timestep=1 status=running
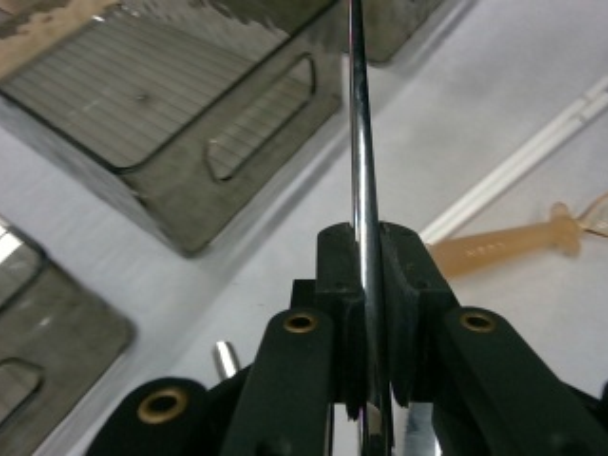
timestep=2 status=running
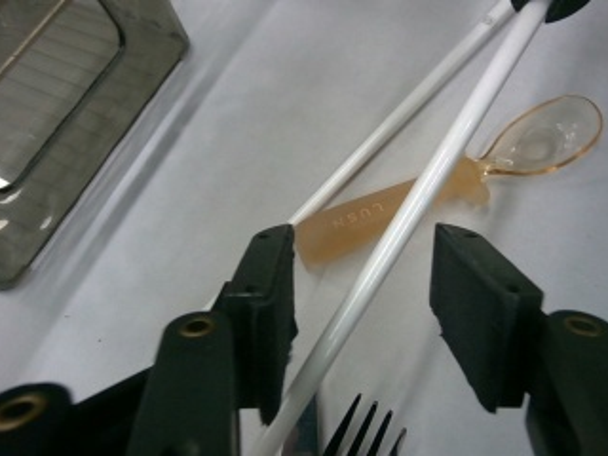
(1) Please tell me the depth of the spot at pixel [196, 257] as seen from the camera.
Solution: approximately 17.6 cm
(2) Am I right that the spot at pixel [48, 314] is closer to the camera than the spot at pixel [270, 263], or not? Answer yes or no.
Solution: no
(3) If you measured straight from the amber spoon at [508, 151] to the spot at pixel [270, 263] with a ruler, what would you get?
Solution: approximately 13.2 cm
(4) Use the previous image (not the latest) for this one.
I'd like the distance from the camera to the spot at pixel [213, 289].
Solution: approximately 22.0 cm
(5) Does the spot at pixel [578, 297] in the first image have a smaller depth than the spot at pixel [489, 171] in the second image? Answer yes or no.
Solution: no
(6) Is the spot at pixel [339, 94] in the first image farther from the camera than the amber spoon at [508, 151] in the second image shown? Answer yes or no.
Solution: yes
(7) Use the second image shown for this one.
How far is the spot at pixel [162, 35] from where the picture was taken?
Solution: approximately 19.8 cm
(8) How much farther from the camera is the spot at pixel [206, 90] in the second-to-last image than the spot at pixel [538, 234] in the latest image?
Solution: 15.0 cm
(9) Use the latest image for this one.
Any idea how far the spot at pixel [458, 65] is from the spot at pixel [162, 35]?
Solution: approximately 14.0 cm
